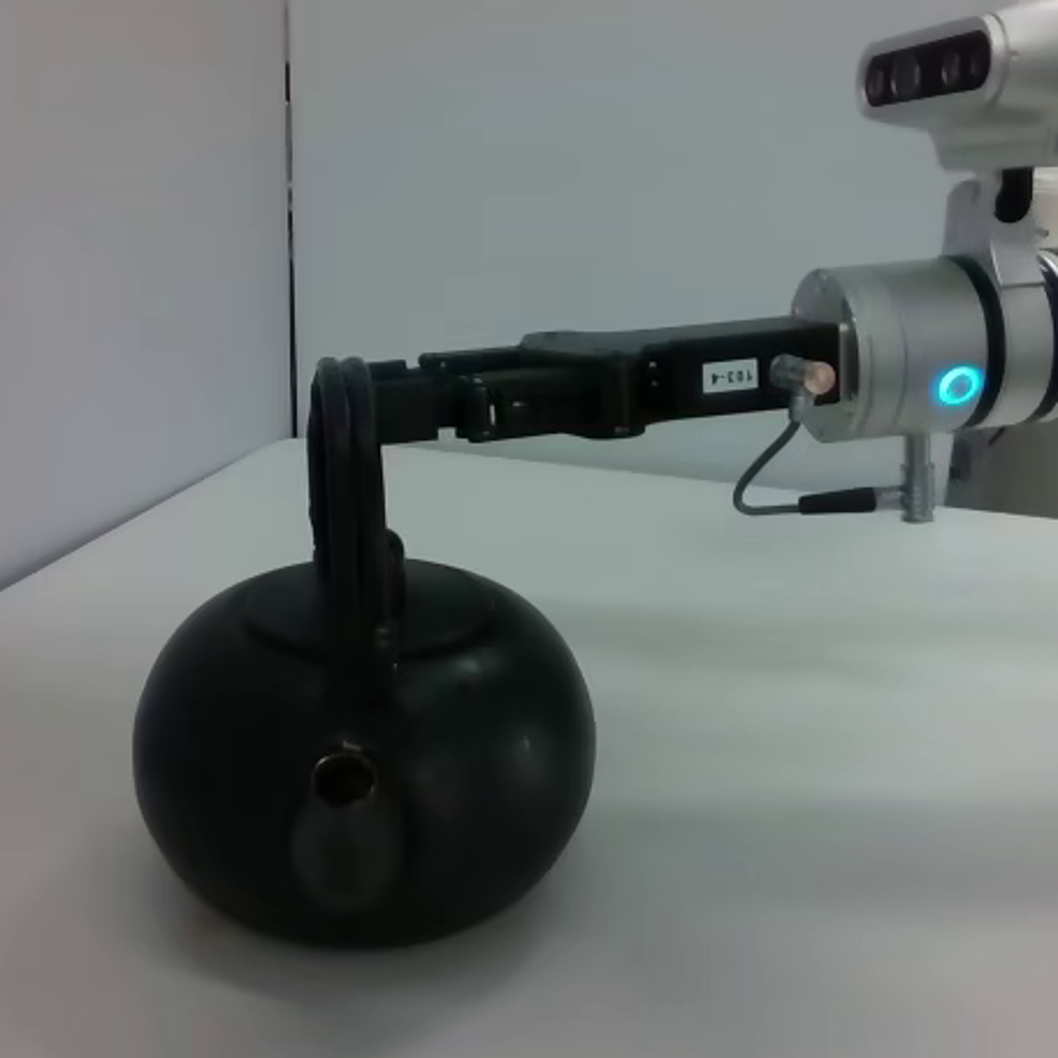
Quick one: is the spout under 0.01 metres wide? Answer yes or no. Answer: No.
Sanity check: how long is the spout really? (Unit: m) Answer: Roughly 0.041 metres.
